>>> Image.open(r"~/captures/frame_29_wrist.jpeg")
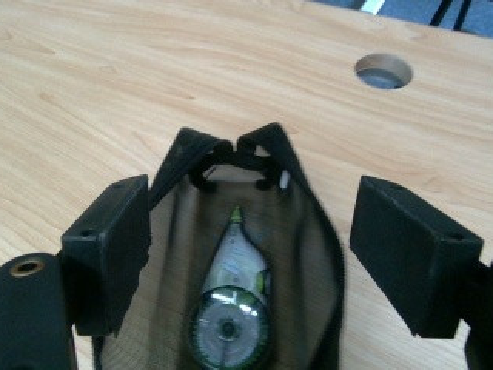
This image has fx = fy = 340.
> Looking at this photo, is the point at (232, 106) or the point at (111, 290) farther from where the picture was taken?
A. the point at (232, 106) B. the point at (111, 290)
A
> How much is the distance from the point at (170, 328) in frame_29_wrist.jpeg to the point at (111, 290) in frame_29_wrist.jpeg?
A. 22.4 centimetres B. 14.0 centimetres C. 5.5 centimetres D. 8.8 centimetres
B
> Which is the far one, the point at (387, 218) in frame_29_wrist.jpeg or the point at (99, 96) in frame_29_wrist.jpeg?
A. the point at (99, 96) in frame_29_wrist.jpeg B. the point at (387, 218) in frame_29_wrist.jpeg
A
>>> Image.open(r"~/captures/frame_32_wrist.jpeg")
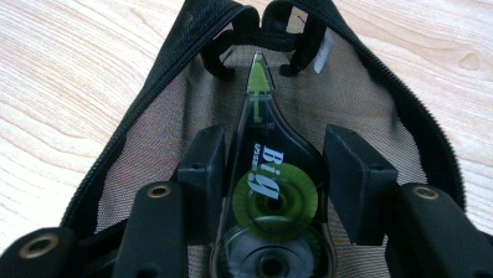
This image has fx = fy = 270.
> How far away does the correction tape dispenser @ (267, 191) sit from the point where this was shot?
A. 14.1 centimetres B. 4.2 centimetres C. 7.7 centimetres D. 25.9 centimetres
C
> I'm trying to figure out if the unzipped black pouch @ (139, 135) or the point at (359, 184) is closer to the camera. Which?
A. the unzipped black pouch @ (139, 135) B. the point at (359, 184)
B
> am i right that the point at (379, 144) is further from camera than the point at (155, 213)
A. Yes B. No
A
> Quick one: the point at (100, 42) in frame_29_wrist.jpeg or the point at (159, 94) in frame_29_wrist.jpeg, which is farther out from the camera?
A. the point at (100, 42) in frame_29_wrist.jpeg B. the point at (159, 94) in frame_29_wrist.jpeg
A
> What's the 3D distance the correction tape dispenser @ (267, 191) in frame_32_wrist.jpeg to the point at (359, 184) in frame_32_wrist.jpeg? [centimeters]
2.5 centimetres
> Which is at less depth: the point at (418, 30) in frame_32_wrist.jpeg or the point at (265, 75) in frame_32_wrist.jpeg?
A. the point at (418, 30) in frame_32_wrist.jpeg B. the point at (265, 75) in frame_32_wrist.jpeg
B
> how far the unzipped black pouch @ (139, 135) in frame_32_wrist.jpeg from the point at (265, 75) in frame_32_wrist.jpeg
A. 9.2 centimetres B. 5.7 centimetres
A
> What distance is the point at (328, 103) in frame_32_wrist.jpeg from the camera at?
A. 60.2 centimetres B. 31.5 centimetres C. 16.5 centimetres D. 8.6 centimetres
C
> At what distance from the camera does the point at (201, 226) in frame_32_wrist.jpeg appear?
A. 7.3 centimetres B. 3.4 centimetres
A
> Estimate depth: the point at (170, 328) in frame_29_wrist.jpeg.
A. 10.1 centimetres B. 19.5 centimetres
B
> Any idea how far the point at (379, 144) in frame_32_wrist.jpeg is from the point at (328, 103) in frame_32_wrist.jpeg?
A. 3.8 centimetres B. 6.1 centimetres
A
